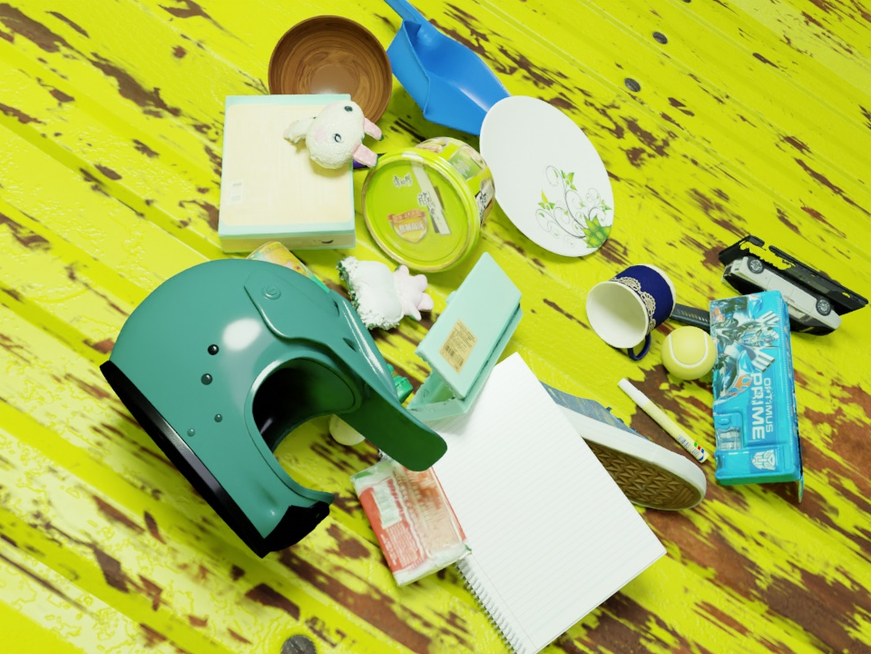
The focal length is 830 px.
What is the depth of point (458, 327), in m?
0.822
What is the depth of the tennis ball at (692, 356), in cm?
101.8
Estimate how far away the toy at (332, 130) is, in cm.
89.8
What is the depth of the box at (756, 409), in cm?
103.0
